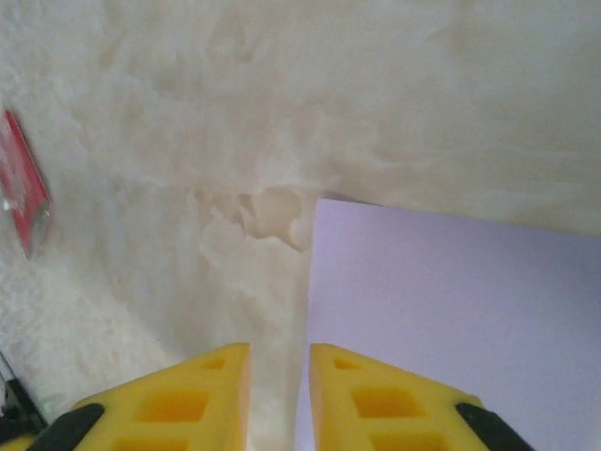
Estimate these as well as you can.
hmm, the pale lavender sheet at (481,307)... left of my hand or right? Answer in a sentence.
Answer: The pale lavender sheet lies to the gripper's right.
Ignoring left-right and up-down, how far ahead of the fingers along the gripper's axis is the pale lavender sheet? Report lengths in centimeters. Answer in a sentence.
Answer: Along the tool axis, the pale lavender sheet sits beyond the tool tip by 3.2 centimetres.
